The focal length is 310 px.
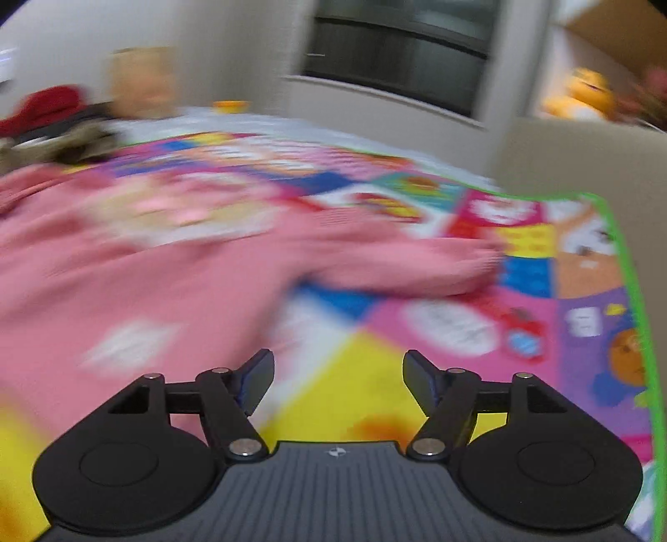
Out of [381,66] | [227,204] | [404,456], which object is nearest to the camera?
[404,456]

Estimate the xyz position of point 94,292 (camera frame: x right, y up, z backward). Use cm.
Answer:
(-17.4, -0.8, -17.4)

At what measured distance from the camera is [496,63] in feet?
4.879

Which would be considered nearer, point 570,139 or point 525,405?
point 525,405

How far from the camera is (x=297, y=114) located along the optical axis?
81.52 inches

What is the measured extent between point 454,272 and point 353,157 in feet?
1.849

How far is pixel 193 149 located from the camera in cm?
60.7

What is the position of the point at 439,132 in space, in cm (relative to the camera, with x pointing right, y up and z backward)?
(69.6, 101.0, -185.9)

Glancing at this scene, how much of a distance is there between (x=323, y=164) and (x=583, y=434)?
0.657m

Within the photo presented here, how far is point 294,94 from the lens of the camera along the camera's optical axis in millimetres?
2007

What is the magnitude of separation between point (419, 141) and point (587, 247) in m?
1.854

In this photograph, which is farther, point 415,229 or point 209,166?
point 209,166

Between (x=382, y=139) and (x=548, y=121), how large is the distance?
4.824 feet

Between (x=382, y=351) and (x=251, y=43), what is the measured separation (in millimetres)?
2501

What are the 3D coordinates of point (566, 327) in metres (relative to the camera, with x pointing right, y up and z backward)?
(0.251, -0.051, -0.269)

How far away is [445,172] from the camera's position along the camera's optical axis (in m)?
0.822

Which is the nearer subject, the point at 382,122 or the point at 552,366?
the point at 552,366

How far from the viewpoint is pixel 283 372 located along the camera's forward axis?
19.0cm

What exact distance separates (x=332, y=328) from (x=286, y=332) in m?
0.037

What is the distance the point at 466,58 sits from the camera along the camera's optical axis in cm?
162.1

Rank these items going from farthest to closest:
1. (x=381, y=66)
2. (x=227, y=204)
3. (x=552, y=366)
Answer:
(x=381, y=66), (x=227, y=204), (x=552, y=366)

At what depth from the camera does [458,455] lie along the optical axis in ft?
0.175

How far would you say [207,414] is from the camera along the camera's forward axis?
0.219 feet
